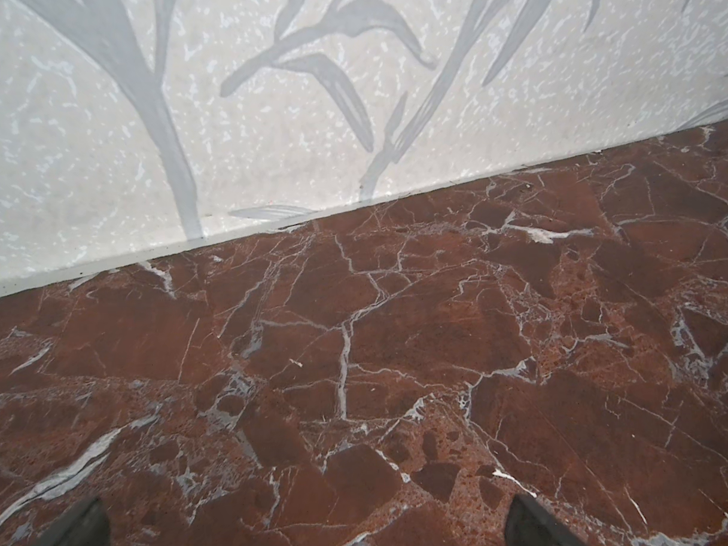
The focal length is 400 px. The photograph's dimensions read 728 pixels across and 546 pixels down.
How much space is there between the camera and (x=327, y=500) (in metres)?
0.256

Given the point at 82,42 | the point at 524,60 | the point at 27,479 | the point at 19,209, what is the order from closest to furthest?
the point at 27,479, the point at 82,42, the point at 19,209, the point at 524,60

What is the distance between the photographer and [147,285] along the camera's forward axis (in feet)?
1.182

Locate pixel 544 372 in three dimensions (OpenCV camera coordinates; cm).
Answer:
(13.6, 7.3, 33.5)

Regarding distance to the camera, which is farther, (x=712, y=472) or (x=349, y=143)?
(x=349, y=143)

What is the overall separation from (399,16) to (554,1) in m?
0.167

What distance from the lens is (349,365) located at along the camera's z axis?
1.061ft

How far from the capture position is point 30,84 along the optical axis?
0.946ft

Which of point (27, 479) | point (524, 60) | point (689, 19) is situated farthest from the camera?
point (689, 19)

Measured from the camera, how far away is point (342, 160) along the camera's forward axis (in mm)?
452

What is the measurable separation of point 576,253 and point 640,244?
0.068 metres

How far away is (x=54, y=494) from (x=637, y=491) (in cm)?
38.2

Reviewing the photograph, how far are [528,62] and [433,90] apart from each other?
11.1cm

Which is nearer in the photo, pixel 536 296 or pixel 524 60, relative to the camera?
pixel 536 296

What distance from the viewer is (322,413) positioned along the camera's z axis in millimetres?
295

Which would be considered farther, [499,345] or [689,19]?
[689,19]

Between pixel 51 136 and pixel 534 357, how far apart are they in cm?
43.8

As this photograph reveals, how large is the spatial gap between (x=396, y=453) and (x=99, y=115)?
1.152ft

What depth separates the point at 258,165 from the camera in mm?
413

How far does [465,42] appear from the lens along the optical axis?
0.426m

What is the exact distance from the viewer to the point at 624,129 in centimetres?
58.4

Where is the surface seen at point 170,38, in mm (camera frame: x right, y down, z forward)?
(-158, -177, 313)

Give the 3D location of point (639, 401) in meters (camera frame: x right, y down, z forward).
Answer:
(0.198, 0.089, 0.325)
